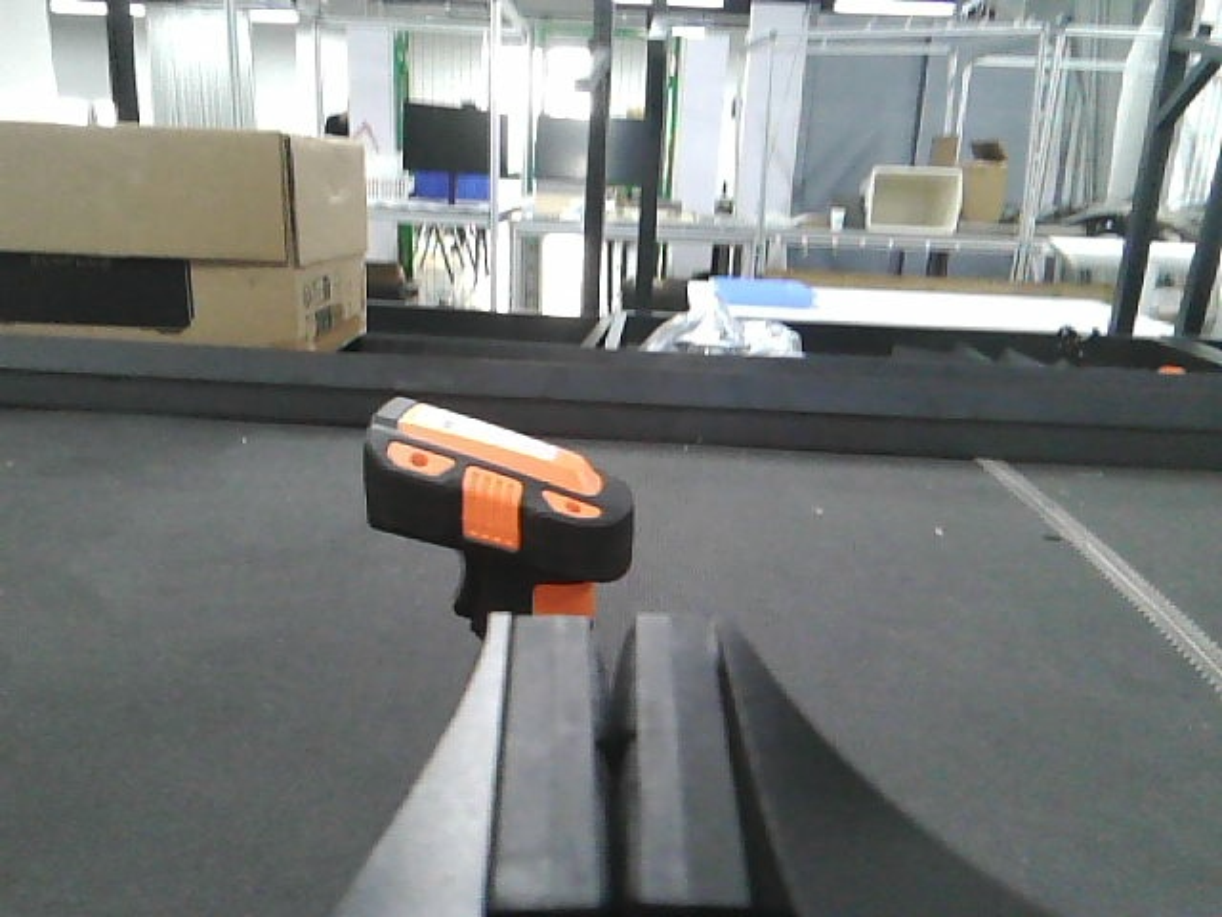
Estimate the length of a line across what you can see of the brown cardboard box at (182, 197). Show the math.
Real size ≈ 12.6 cm
Endpoints: (179, 256), (186, 130)
Size in pixels = √((186 − 179)² + (256 − 130)²) = 126 px
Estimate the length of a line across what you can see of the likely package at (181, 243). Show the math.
Real size ≈ 21.8 cm
Endpoints: (177, 340), (186, 130)
Size in pixels = √((186 − 177)² + (340 − 130)²) = 210 px
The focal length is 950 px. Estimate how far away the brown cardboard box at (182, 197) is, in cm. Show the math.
Distance from the camera = focal length × real size ÷ size in pixels = 950 × 12.6 ÷ 126 = 95.0 cm
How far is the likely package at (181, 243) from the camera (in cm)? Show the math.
Distance from the camera = focal length × real size ÷ size in pixels = 950 × 21.8 ÷ 210 = 98.6 cm
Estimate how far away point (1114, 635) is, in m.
0.599
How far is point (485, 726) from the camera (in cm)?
9.3
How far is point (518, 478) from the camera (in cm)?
34.4
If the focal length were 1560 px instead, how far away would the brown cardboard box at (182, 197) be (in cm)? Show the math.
Distance from the camera = focal length × real size ÷ size in pixels = 1560 × 12.6 ÷ 126 = 156.0 cm
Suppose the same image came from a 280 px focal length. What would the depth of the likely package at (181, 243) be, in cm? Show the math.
Distance from the camera = focal length × real size ÷ size in pixels = 280 × 21.8 ÷ 210 = 29.1 cm
